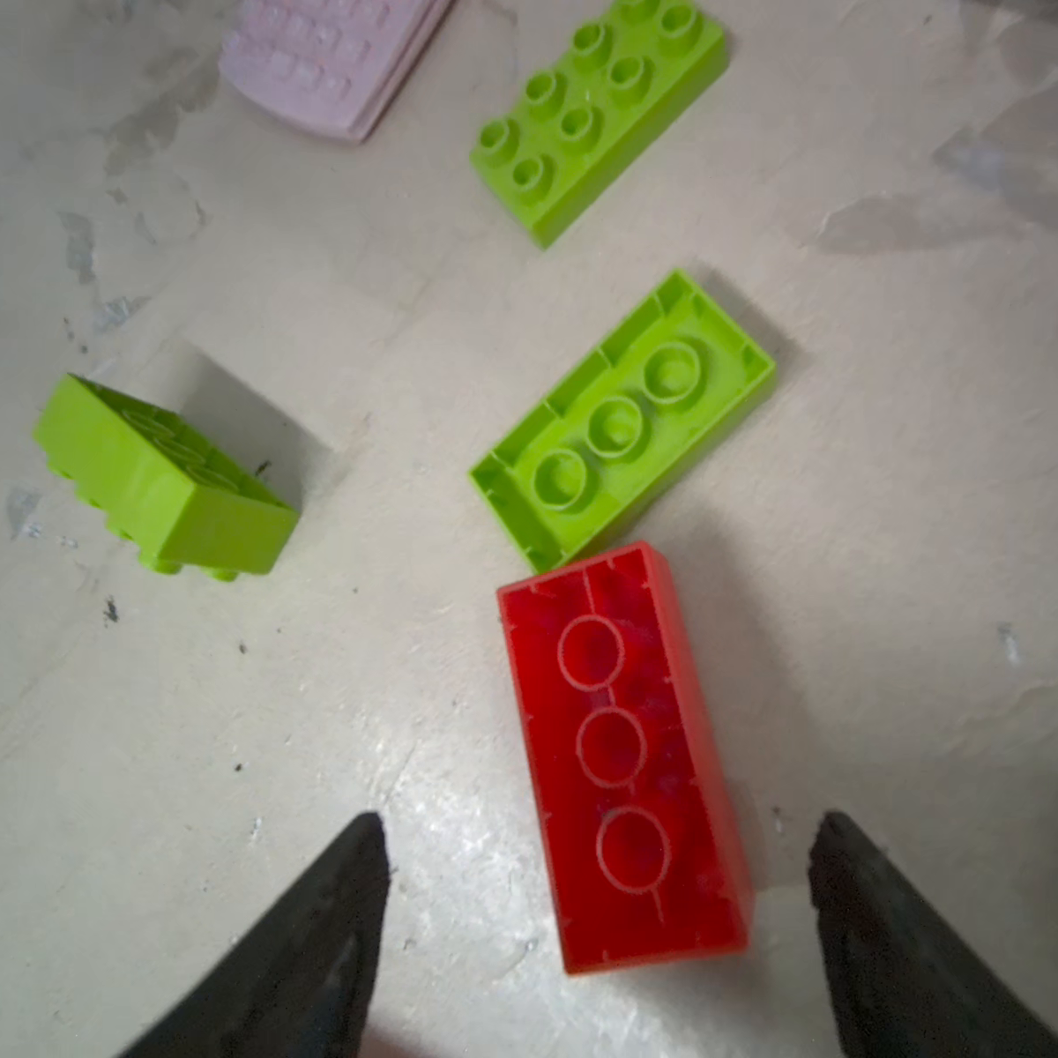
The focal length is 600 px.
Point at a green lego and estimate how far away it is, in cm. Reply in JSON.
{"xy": [178, 501], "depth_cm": 13.7}
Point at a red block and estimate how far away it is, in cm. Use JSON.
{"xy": [630, 791], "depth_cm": 10.5}
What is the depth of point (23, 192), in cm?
24.2
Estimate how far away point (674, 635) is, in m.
0.11
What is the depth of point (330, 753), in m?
0.15
